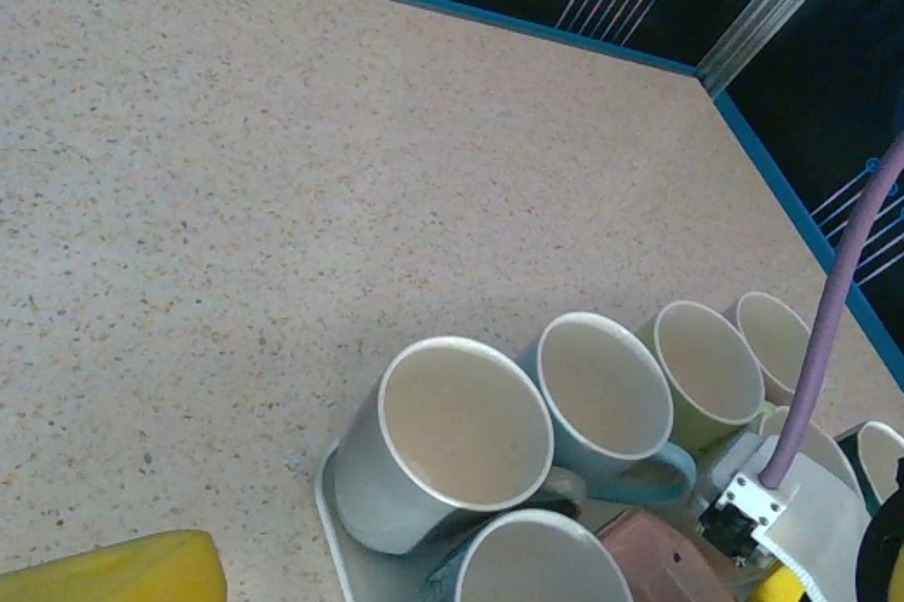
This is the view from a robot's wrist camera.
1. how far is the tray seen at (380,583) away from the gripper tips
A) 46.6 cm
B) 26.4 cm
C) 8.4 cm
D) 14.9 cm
B
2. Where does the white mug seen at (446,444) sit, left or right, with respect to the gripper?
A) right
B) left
B
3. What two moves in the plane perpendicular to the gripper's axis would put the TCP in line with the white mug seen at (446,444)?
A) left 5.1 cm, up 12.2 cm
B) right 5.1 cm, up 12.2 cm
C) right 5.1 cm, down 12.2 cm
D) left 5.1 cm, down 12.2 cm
D
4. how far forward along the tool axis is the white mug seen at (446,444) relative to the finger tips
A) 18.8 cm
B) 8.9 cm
A
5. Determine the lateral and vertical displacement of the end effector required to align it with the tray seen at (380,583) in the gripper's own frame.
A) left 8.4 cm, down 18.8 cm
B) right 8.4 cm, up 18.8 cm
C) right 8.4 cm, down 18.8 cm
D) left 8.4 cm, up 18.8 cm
A
